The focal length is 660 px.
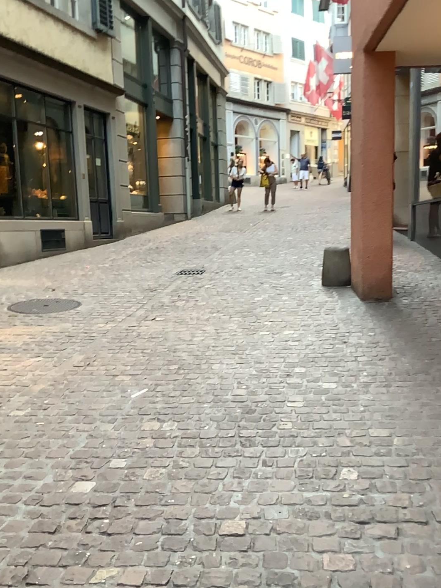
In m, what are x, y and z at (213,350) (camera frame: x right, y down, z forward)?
(-0.05, 0.40, 4.72)

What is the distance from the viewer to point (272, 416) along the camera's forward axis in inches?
136

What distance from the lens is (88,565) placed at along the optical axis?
86.8 inches

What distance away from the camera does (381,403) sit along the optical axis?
3.52 meters

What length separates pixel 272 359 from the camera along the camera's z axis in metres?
4.43

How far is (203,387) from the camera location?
13.0 ft

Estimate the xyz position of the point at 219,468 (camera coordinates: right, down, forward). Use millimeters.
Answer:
(-4, 767, 2883)

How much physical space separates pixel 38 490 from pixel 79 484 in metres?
0.17

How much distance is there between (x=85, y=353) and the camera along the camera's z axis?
4786mm

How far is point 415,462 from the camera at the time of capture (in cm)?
280

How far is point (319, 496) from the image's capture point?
8.45 feet

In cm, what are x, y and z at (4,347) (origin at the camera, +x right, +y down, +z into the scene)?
(-162, 40, 503)

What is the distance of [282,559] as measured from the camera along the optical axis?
2174 millimetres
